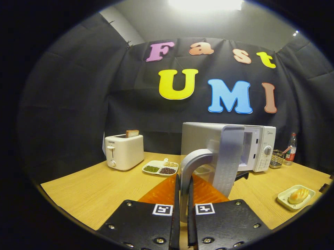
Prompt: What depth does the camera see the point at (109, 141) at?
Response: 45.6 centimeters

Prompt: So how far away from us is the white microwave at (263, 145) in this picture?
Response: 33.5 centimeters

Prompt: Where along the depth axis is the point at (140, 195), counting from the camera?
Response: 27.6 centimeters

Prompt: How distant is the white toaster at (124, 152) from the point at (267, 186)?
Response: 60.6 centimeters

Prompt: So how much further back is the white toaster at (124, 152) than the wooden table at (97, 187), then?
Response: 18.4 centimeters

